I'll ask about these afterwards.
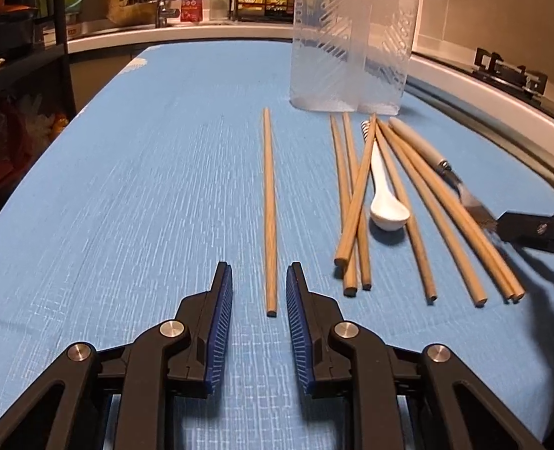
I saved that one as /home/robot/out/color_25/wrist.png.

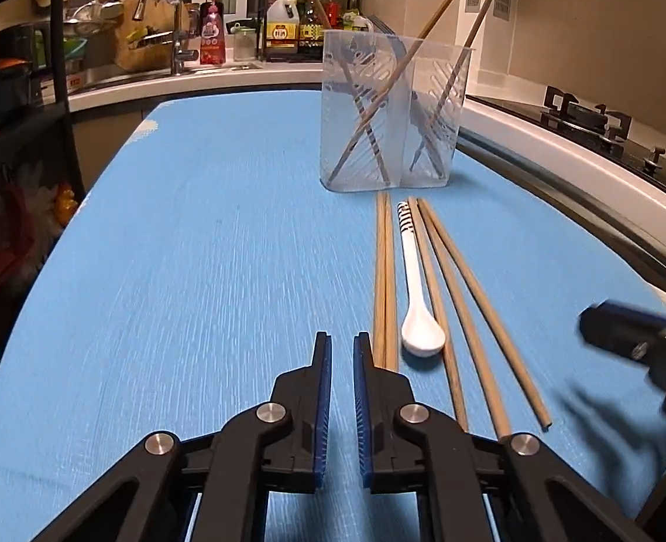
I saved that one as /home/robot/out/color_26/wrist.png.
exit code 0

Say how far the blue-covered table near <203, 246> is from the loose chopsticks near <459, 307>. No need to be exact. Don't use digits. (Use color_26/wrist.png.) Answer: Nineteen centimetres.
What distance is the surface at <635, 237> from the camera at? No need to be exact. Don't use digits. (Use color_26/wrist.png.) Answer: Thirty-one centimetres.
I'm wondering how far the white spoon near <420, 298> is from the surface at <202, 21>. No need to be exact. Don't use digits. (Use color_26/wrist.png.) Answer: One hundred forty-four centimetres.
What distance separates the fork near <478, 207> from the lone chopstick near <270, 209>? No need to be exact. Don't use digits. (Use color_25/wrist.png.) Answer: Fifteen centimetres.
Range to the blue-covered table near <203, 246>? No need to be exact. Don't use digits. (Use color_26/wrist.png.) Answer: Twenty-six centimetres.
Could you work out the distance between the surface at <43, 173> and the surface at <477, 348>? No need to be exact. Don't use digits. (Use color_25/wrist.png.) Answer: Thirty centimetres.
